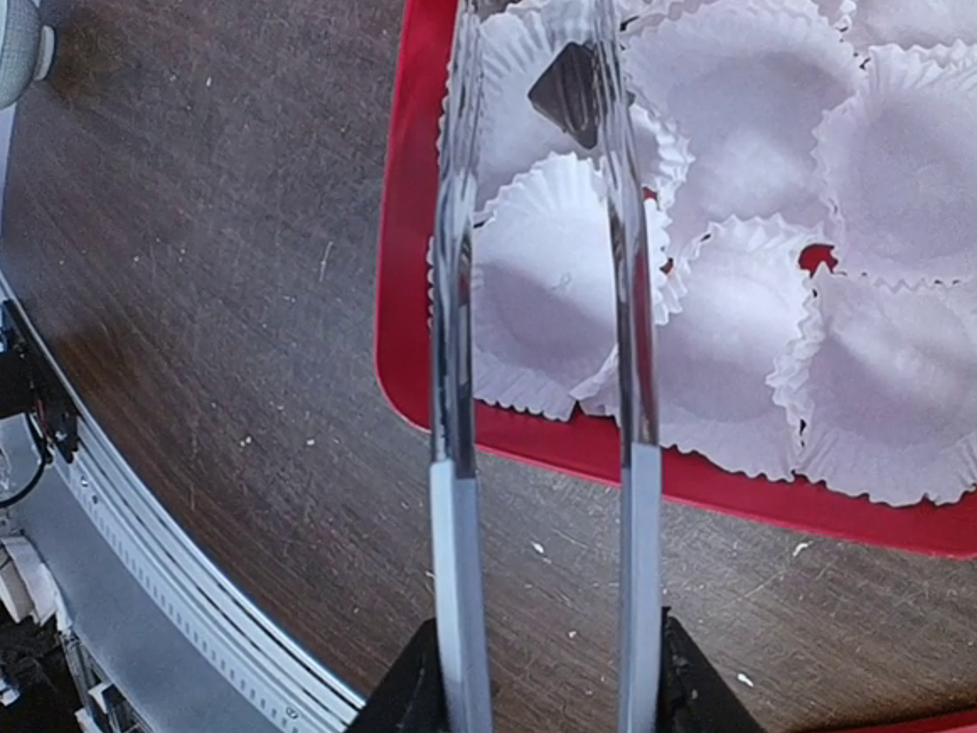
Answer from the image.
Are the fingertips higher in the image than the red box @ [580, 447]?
No
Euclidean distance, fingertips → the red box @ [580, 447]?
About 7 centimetres
